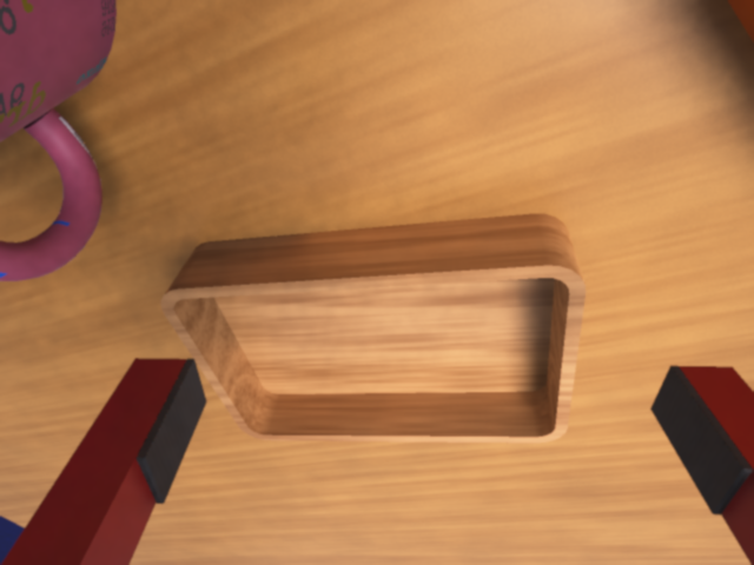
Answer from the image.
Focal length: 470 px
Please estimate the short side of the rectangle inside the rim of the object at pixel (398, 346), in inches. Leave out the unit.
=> 3.4
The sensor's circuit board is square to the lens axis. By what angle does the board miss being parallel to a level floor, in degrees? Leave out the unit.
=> 42
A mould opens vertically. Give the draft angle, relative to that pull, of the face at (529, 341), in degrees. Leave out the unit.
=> 90
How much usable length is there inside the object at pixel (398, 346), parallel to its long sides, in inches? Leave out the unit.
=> 5.3
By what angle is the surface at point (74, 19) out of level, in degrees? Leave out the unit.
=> 89
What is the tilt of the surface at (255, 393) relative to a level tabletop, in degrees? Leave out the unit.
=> 90
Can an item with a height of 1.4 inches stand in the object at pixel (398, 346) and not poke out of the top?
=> no
